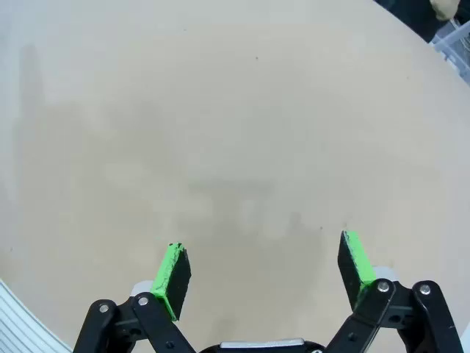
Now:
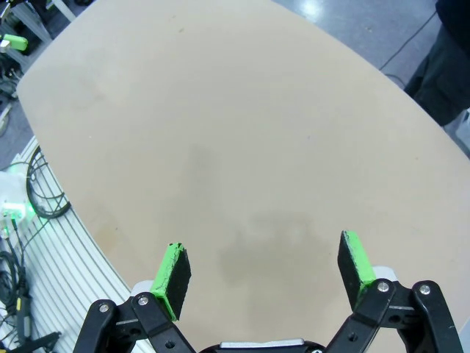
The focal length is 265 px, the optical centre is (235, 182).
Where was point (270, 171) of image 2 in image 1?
[211, 116]
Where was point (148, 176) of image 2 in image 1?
[35, 163]
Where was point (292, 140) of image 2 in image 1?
[239, 66]
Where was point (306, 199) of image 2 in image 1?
[276, 151]
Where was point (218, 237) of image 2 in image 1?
[147, 237]
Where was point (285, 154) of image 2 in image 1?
[230, 87]
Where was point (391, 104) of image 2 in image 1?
[367, 14]
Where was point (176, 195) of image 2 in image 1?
[74, 182]
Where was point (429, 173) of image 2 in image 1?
[430, 99]
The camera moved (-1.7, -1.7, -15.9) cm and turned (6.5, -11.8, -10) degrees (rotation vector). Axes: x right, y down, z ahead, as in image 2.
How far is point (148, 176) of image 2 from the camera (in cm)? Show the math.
In image 1: (35, 163)
Lens distortion: too large to triangulate
Depth by eye: about 43.7 cm
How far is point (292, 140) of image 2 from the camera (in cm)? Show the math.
In image 1: (239, 66)
Lens distortion: too large to triangulate
Depth by eye: about 42.0 cm
